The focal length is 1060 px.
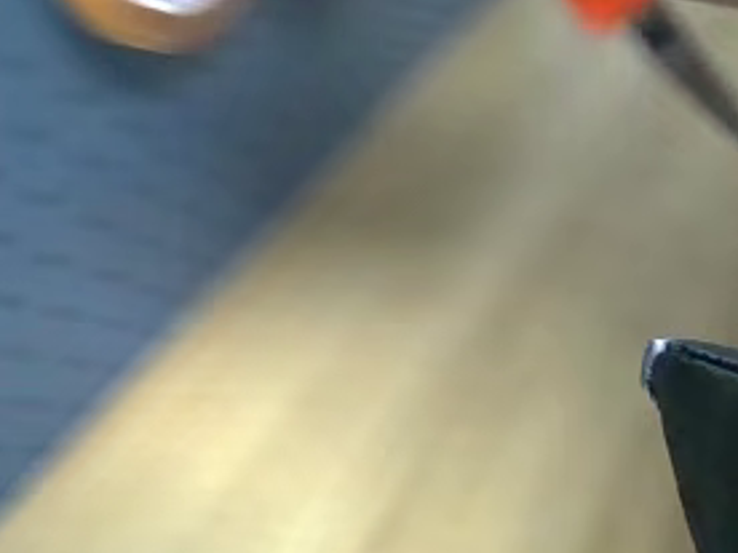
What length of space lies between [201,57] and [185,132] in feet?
0.09

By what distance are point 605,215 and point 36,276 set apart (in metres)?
0.27

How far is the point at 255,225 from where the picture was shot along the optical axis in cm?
45.3

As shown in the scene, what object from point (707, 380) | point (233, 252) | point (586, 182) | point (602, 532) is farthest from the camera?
point (586, 182)

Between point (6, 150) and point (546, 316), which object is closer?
point (6, 150)

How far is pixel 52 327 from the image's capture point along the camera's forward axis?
0.35m

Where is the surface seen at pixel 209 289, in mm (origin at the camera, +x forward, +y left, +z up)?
(436, 67, -6)

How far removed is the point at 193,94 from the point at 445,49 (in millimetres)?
244

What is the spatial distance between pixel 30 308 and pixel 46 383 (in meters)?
0.03

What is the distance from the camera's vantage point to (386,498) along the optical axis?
37.0cm

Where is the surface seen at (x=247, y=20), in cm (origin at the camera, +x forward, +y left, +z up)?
(40.0, 4.7, 9.8)

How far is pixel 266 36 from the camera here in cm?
41.7

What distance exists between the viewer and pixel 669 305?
455mm

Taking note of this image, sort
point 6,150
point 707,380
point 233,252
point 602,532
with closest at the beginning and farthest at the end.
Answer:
point 707,380 < point 6,150 < point 602,532 < point 233,252

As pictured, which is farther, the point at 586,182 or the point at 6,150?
the point at 586,182

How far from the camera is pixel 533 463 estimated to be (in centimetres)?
39.0

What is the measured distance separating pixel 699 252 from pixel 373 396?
0.551 ft

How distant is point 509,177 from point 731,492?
1.403 feet

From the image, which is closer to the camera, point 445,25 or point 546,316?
point 546,316

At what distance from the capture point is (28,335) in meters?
0.34

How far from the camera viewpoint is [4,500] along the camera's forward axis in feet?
1.14

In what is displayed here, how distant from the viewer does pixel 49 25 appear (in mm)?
302

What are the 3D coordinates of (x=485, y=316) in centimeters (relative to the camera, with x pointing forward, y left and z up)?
(44.5, -4.6, -1.7)
